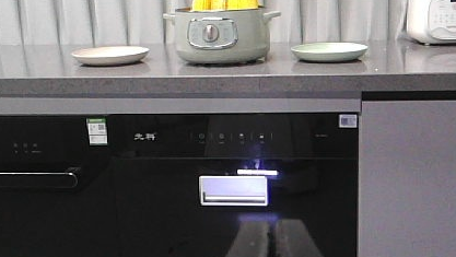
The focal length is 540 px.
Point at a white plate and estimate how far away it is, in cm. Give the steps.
Location: (323, 55)
Edge pixels: (293, 52), (364, 52)
Apparent span = 364 - 293 = 71 px
Physical span ~ 17.4 cm
Distance = focal length * physical span / apparent span = 540 * 17.4 / 71 = 132.3 cm
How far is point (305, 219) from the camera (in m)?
1.29
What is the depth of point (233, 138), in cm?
125.1
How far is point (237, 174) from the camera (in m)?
1.27
